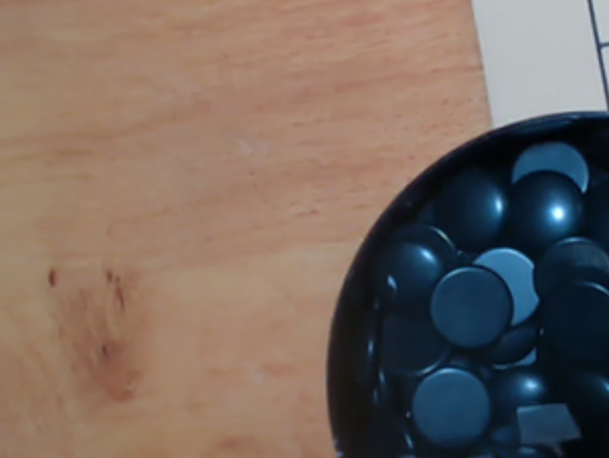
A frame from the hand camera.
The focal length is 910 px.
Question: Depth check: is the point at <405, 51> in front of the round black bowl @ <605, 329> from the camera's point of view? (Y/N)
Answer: N

